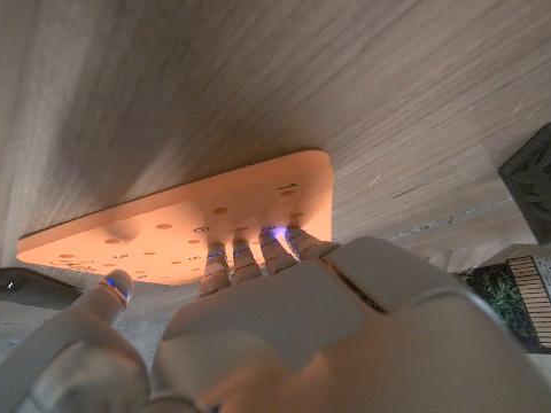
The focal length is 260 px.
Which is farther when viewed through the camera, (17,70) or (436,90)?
(436,90)

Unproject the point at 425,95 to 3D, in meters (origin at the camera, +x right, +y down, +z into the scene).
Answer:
(0.044, -0.031, 0.086)

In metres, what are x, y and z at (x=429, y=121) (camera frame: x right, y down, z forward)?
(0.052, -0.027, 0.097)

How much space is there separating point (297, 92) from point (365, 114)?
0.03 metres

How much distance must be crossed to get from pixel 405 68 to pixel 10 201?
138 millimetres

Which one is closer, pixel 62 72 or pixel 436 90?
pixel 62 72

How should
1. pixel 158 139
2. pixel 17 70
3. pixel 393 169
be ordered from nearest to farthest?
pixel 17 70 → pixel 158 139 → pixel 393 169

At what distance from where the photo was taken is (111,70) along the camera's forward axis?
56 mm

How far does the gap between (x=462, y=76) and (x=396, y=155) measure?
33mm

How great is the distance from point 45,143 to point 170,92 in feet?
0.14

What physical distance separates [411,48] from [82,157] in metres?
0.10

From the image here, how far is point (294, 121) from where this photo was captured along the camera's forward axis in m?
0.08

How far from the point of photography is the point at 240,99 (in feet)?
0.23

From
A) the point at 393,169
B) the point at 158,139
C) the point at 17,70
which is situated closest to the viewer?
the point at 17,70

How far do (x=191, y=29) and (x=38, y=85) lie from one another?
0.04 metres

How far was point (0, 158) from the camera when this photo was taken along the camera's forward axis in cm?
6.8

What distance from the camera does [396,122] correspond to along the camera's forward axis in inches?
3.70

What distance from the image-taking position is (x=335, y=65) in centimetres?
7.0

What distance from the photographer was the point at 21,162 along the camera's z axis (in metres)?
0.07

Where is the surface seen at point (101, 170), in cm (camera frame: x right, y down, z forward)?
(-5.9, -1.1, 7.9)

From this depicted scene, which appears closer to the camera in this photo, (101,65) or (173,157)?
(101,65)

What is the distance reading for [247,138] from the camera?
0.08 metres

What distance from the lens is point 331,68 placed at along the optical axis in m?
0.07
